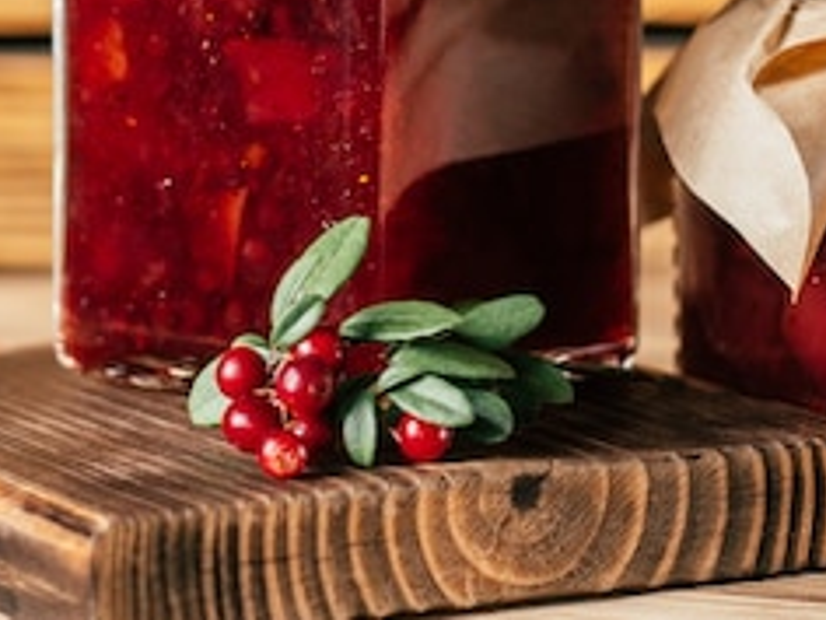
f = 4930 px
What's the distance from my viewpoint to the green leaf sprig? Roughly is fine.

684 millimetres

